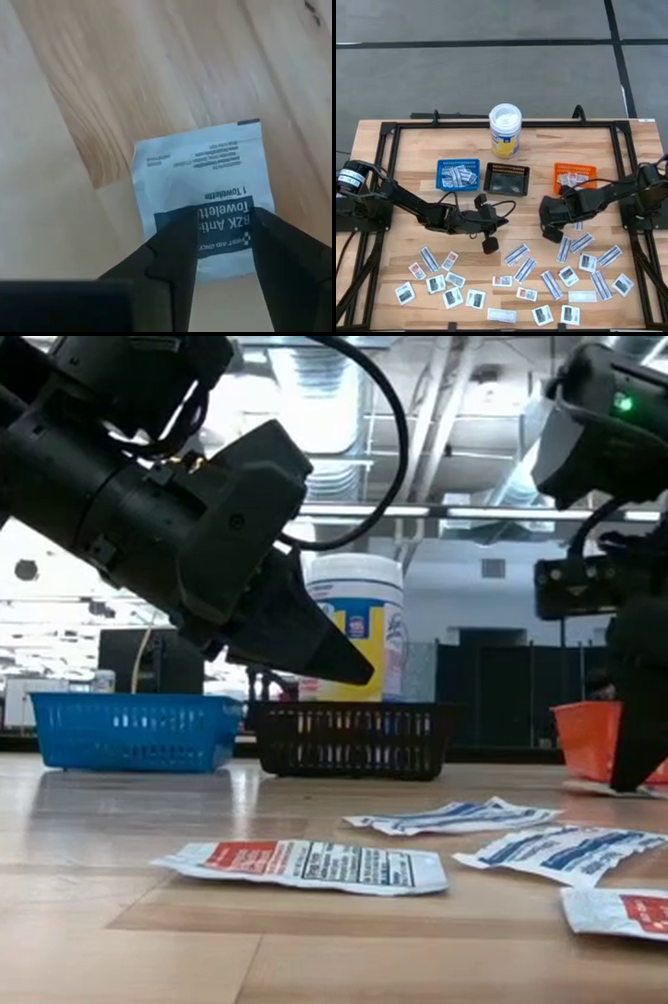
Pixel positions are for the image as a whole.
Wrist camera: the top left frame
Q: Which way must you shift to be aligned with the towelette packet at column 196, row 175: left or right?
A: The towelette packet at column 196, row 175? left.
